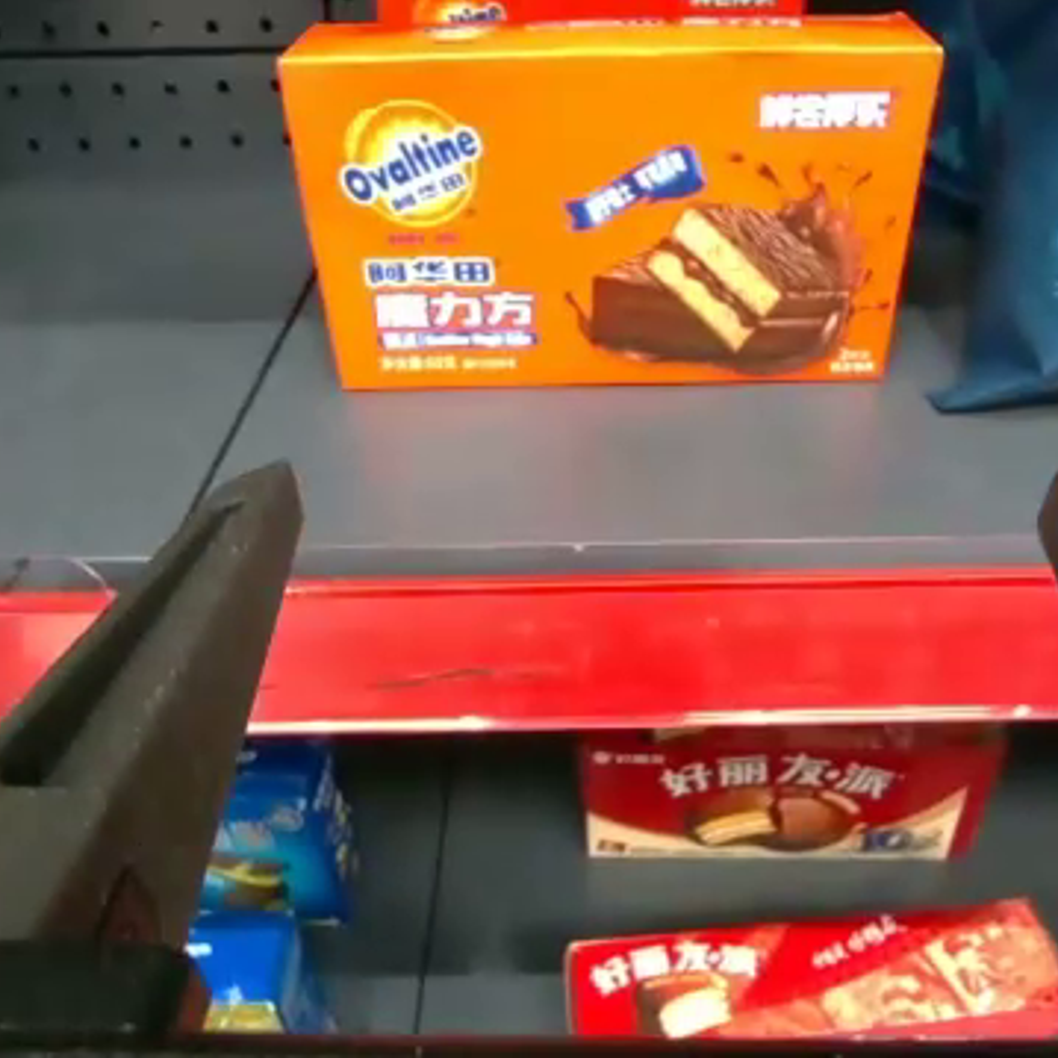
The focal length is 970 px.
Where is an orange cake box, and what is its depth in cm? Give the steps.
Location: (608, 193)
Edges: (304, 207), (914, 197)
Apparent size = √((914 − 304)² + (207 − 197)²) = 610 px
Physical size ≈ 17.5 cm
Distance from the camera = focal length × physical size ÷ apparent size = 970 × 17.5 ÷ 610 = 27.8 cm
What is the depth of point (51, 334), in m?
0.35
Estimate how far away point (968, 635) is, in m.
0.25
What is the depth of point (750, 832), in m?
0.63
